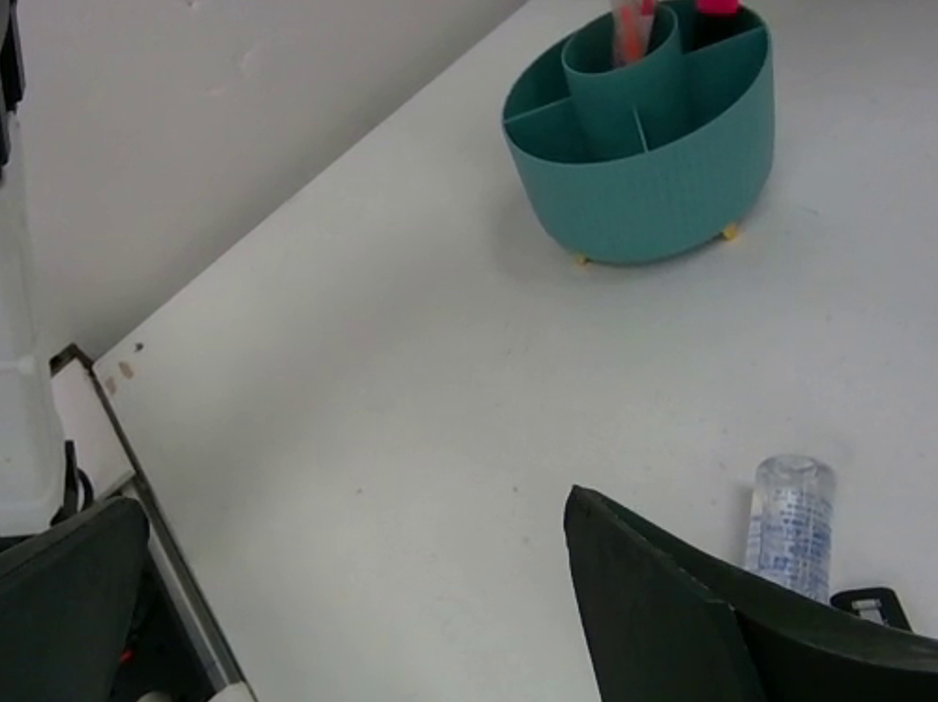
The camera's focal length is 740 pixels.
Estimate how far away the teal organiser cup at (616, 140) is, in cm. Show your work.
True size ≈ 13.5 cm
Endpoints: (518, 164), (773, 104)
Size in the image = √((773 - 518)² + (164 - 104)²) = 262 px
Depth = focal length · true size / size in the image = 740 · 13.5 / 262 = 38.1 cm
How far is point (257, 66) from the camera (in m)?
0.651
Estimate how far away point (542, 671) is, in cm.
34.5
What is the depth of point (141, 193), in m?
0.656
